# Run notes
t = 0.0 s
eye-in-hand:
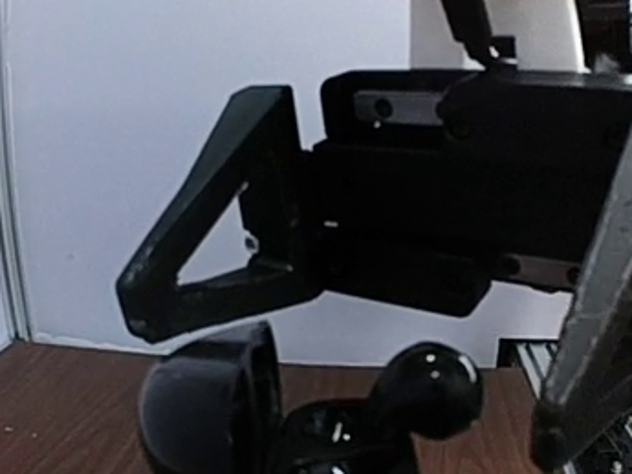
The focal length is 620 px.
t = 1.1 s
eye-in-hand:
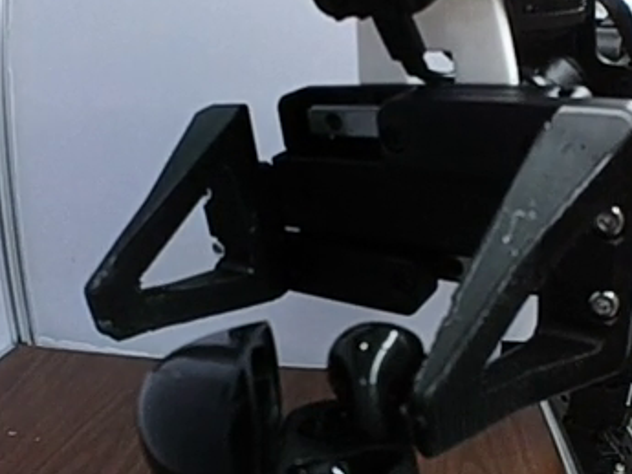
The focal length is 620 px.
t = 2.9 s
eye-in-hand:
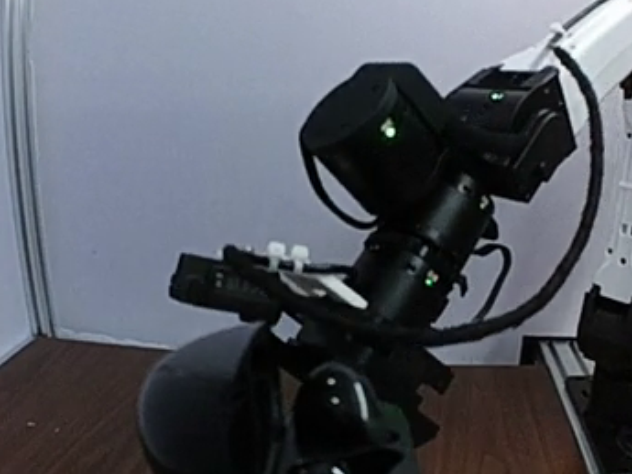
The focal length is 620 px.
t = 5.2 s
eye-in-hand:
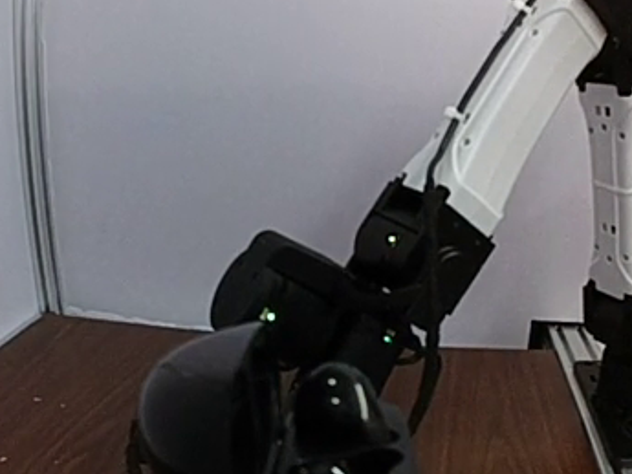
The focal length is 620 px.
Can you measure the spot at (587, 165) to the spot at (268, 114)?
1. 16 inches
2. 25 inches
1

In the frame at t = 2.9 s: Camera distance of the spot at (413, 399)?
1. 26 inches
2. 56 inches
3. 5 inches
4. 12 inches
4

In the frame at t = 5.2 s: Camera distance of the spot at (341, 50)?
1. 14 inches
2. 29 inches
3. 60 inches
2

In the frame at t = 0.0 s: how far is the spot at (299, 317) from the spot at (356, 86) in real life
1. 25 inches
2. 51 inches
1

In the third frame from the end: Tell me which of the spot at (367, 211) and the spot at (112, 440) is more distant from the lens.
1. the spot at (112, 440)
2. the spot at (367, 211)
1

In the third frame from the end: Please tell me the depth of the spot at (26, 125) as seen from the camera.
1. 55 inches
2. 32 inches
2

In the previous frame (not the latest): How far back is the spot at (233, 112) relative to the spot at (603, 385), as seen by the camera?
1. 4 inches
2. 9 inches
2

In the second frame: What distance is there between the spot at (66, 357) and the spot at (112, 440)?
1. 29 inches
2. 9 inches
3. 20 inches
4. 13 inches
2

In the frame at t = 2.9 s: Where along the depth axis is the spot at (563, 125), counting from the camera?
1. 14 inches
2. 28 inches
1

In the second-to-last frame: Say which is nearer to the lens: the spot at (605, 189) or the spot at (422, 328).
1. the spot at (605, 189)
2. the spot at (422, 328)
2

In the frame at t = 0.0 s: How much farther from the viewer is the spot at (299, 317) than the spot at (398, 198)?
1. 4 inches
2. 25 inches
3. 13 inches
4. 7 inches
2

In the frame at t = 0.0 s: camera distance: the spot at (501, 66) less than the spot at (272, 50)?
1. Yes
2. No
1

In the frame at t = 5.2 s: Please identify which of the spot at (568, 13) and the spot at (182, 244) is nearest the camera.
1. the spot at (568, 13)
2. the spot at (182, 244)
1

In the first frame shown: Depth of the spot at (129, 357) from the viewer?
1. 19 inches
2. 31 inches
2

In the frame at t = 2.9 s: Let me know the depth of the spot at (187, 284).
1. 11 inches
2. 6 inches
1

